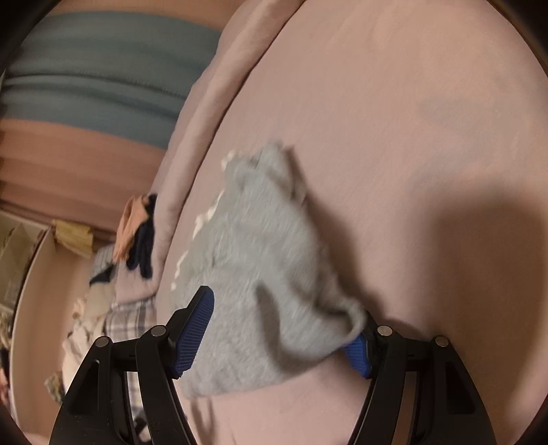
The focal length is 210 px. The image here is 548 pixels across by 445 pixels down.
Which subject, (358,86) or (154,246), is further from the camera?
(154,246)

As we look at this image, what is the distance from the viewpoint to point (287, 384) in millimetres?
114

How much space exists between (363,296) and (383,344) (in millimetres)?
30

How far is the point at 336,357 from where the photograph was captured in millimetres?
95

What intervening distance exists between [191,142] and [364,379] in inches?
19.74

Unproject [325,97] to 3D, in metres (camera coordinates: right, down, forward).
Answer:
(0.044, -0.115, 0.147)

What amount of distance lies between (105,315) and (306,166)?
1120 millimetres

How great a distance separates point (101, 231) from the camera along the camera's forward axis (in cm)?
116.4

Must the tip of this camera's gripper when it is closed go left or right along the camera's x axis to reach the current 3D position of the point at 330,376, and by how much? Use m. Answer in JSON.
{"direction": "right", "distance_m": 0.030}

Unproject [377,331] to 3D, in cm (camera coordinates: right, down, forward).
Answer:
(4.2, 4.0, 7.2)

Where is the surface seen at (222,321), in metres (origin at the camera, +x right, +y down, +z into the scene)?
(-0.043, 0.074, 0.163)

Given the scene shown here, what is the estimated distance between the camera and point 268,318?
12.4 cm

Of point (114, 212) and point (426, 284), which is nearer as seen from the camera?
point (426, 284)

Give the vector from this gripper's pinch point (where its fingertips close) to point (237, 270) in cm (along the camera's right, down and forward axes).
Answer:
(-3.0, -0.6, 3.7)

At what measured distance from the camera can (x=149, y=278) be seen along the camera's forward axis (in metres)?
0.722

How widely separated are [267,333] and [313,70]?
23.9cm

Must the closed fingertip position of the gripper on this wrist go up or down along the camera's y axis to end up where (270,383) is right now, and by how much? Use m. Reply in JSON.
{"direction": "down", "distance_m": 0.063}

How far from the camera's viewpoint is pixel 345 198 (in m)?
0.115

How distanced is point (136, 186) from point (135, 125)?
401 mm

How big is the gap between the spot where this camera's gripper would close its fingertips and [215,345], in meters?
0.087

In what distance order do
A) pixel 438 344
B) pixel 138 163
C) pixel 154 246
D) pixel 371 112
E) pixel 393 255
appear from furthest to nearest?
pixel 138 163 > pixel 154 246 > pixel 371 112 > pixel 393 255 > pixel 438 344

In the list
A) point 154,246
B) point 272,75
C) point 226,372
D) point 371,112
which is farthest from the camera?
point 154,246

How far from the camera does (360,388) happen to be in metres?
0.076

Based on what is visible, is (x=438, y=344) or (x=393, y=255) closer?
(x=438, y=344)

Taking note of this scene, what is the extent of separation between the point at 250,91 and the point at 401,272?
1.174ft

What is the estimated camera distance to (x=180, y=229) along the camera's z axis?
538 mm

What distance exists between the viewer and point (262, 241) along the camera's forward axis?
143 millimetres
